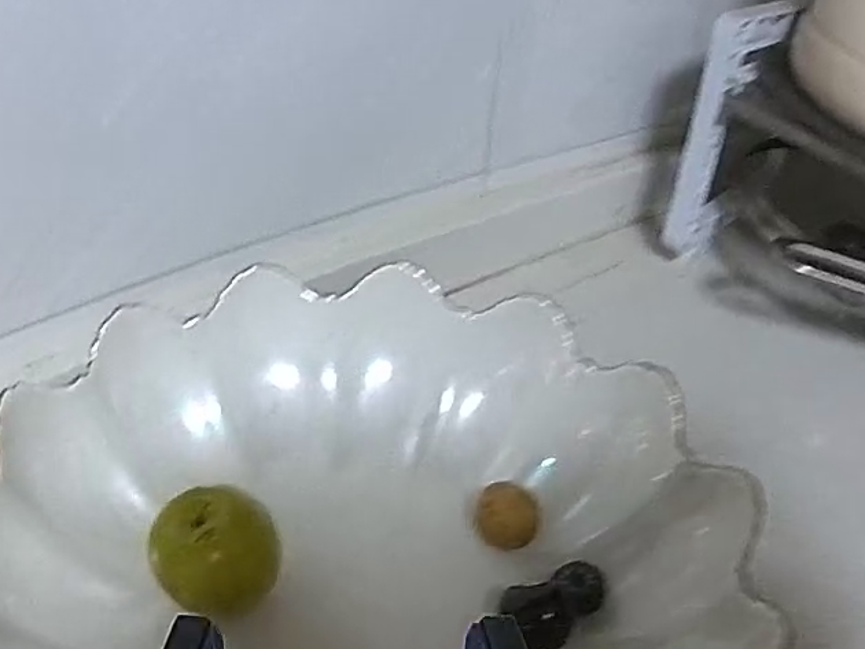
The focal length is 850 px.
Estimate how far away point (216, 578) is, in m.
0.29
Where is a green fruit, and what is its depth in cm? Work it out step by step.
Pixel: (212, 548)
Edges: (168, 503), (262, 598)
Size in the image = sqrt((262 - 168)^2 + (598 - 503)^2) = 134 px
True size: about 4.7 cm
Distance = focal length * true size / size in the image = 850 * 4.7 / 134 = 29.8 cm
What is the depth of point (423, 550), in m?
0.34
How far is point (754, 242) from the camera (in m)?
0.54
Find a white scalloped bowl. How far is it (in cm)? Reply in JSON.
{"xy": [364, 412], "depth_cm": 37.1}
